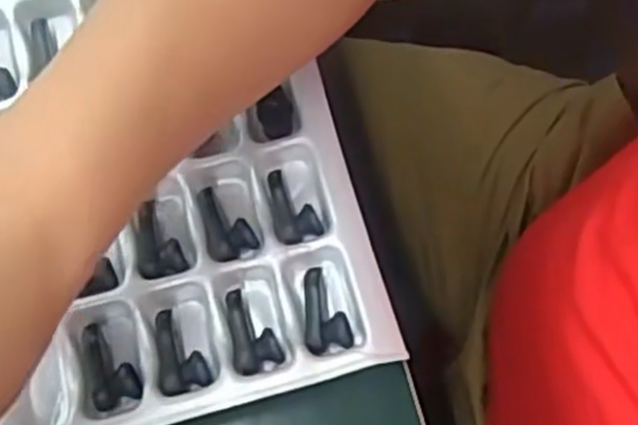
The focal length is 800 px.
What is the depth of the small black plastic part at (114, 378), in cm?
32.5
